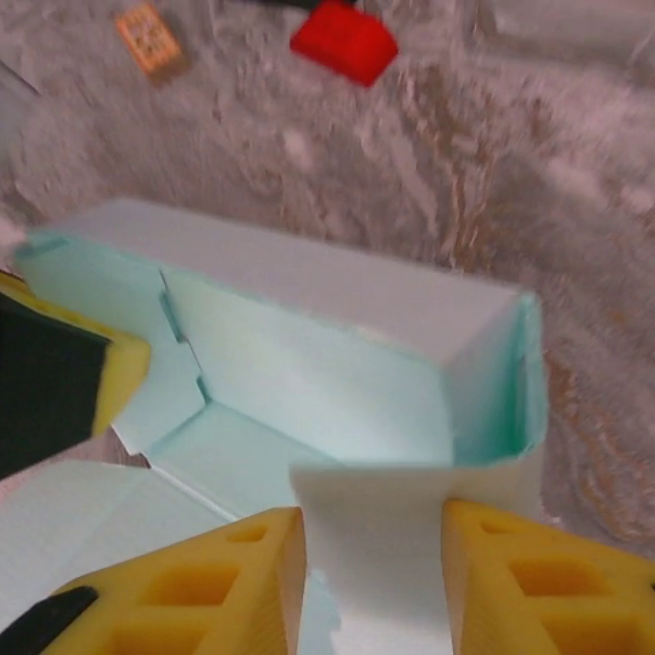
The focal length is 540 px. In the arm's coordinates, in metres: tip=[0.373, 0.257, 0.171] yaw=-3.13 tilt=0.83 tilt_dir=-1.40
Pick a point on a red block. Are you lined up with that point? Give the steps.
Red block: at (340, 37)
Going straight down, the gripper lands at: (380, 530)
Offset right in the image ≈ -0.036 m
Offset up in the image ≈ 0.273 m
Image right, in the arm's axes = (cos(yaw), sin(yaw)) = (cos(-3.13), sin(-3.13)) = (-1.000, -0.012)
Image up, in the arm's axes = (-sin(yaw), cos(yaw)) = (0.012, -1.000)
Move = offset right × image right + offset up × image up = -0.036 × (-1.000, -0.012) + 0.273 × (0.012, -1.000) = (0.039, -0.273) m
New position = tip + move = (0.373, 0.257) + (0.039, -0.273) = (0.412, -0.016) m
Distance to move = √(0.039² + (-0.273)²) = 0.276 m
Lined up (within 0.02 m)? 0.276 ≥ 0.02, so no
